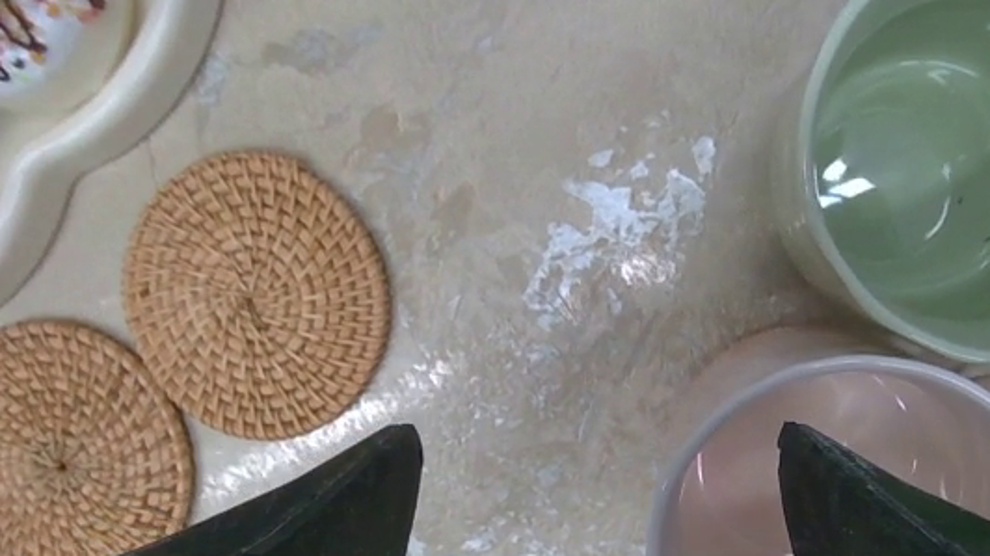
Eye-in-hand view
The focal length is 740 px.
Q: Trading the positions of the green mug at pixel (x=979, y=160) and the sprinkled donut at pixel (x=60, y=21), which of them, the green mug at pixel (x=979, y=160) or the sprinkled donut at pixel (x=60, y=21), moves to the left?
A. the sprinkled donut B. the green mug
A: B.
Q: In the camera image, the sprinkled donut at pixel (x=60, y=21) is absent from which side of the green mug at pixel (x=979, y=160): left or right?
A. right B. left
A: A.
